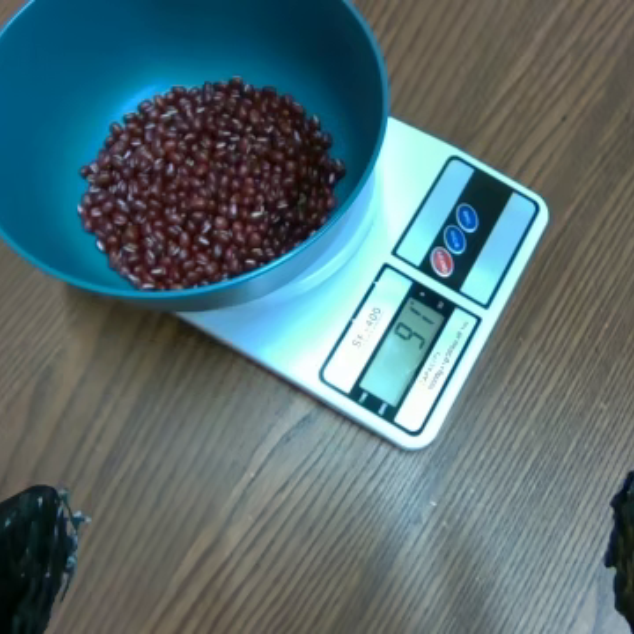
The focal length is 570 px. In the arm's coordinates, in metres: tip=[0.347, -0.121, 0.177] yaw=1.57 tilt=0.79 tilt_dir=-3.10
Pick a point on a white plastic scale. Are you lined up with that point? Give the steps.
White plastic scale: pixel (370, 331)
Where the gripper would land if it went straight down: (359, 520)
Gap right in the image ≈ 0.005 m
Gap up in the image ≈ 0.086 m
Image right, in the arm's axes = (cos(yaw), sin(yaw)) = (cos(1.57), sin(1.57)) = (0.001, 1.000)
Image up, in the arm's axes = (-sin(yaw), cos(yaw)) = (-1.000, 0.001)
Move = gap right × image right + gap up × image up = 0.005 × (0.001, 1.000) + 0.086 × (-1.000, 0.001) = (-0.086, 0.005) m
Goal = tip + move = (0.347, -0.121) + (-0.086, 0.005) = (0.261, -0.116) m
Distance to move = √((-0.086)² + 0.005²) = 0.086 m
Lined up (within 0.02 m)? 0.086 ≥ 0.02, so no
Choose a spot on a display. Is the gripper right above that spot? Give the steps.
Display: pixel (405, 346)
Where the gripper would land if it went straight down: (359, 520)
Gap right in the image ≈ 0.022 m
Gap up in the image ≈ 0.080 m
Image right, in the arm's axes = (cos(yaw), sin(yaw)) = (cos(1.57), sin(1.57)) = (0.001, 1.000)
Image up, in the arm's axes = (-sin(yaw), cos(yaw)) = (-1.000, 0.001)
Move = gap right × image right + gap up × image up = 0.022 × (0.001, 1.000) + 0.080 × (-1.000, 0.001) = (-0.080, 0.022) m
Goal = tip + move = (0.347, -0.121) + (-0.080, 0.022) = (0.267, -0.099) m
Distance to move = √((-0.080)² + 0.022²) = 0.083 m
Lined up (within 0.02 m)? 0.083 ≥ 0.02, so no
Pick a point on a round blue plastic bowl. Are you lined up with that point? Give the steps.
Round blue plastic bowl: pixel (85, 55)
Where the gripper would land if it went straight down: (359, 520)
Gap right in the image ≈ -0.128 m
Gap up in the image ≈ 0.203 m
Image right, in the arm's axes = (cos(yaw), sin(yaw)) = (cos(1.57), sin(1.57)) = (0.001, 1.000)
Image up, in the arm's axes = (-sin(yaw), cos(yaw)) = (-1.000, 0.001)
Move = gap right × image right + gap up × image up = -0.128 × (0.001, 1.000) + 0.203 × (-1.000, 0.001) = (-0.203, -0.128) m
Goal = tip + move = (0.347, -0.121) + (-0.203, -0.128) = (0.144, -0.249) m
Distance to move = √((-0.203)² + (-0.128)²) = 0.240 m
Lined up (within 0.02 m)? 0.240 ≥ 0.02, so no
